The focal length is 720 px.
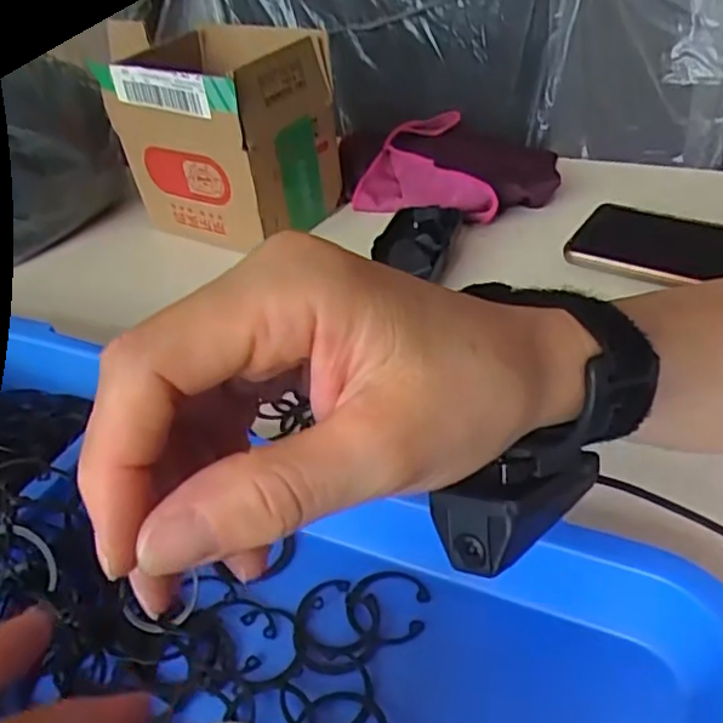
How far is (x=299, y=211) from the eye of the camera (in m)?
0.593

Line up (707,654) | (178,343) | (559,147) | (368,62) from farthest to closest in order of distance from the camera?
(368,62), (559,147), (707,654), (178,343)

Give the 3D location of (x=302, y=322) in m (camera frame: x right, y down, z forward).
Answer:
(-0.013, -0.009, 0.158)

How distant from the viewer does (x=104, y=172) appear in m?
0.622

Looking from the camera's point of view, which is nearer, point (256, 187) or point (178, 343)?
point (178, 343)

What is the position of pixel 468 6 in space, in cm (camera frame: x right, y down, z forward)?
(11.1, -36.7, 74.6)

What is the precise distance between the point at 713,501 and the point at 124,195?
0.533 m

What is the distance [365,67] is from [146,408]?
0.833m

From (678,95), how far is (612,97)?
7.8cm

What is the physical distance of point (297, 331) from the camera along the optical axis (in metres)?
0.158

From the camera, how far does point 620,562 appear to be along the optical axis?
0.283 meters

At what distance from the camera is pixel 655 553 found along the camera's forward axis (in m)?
0.283

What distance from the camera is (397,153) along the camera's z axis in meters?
0.640

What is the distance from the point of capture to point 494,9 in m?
0.729

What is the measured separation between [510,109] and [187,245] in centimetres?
42.0

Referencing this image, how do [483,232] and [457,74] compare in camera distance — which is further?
[457,74]

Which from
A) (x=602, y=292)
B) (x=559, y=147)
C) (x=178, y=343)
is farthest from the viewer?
(x=559, y=147)

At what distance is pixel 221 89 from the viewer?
50.2 centimetres

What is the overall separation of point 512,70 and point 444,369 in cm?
70.3

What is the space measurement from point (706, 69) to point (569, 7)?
15.2 cm

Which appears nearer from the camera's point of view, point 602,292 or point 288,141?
point 602,292

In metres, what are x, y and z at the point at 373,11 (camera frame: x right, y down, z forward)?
(0.014, -0.410, 0.846)

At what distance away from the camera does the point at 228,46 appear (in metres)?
0.638
